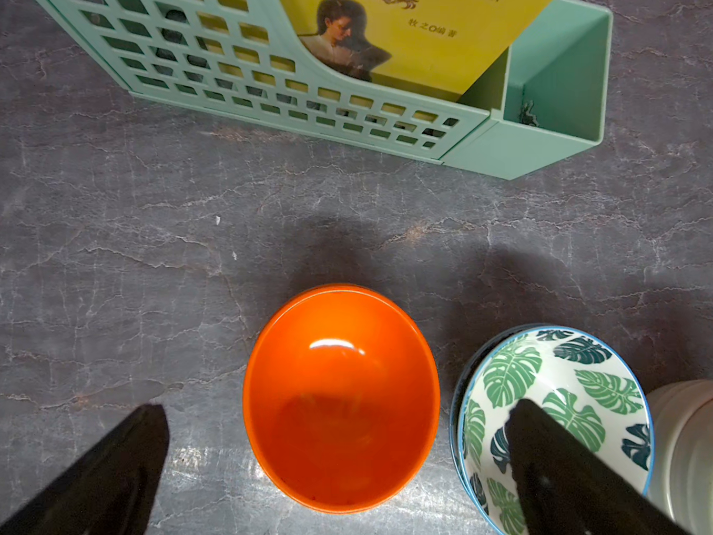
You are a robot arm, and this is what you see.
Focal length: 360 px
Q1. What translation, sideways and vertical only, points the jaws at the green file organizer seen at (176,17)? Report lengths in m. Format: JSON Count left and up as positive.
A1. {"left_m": 0.082, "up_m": 0.092}

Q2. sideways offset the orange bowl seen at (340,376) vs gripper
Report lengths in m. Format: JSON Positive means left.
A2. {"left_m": -0.004}

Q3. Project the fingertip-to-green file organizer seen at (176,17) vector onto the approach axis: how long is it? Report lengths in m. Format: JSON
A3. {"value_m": 0.143}

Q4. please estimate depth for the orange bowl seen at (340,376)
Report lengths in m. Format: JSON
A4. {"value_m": 0.242}

